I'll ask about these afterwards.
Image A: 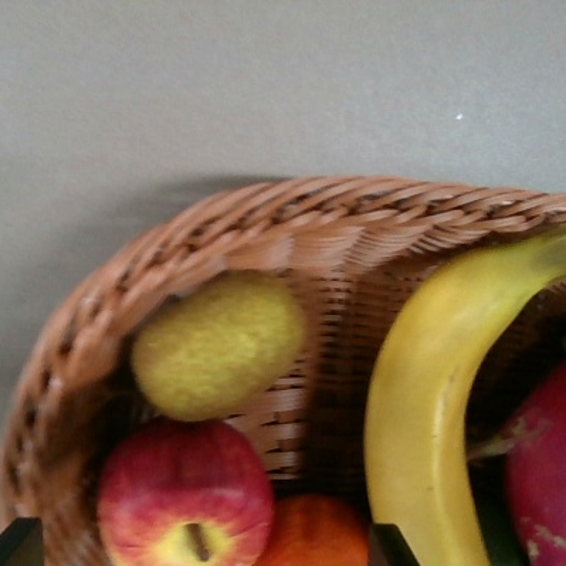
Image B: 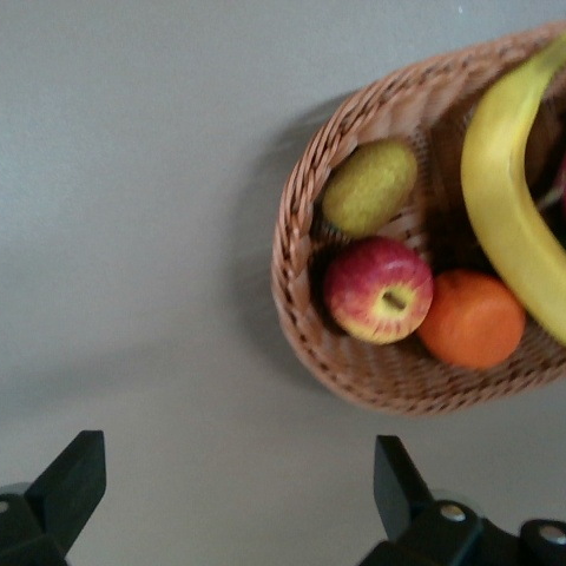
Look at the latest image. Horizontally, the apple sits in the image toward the right.
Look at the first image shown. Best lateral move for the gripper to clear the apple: right.
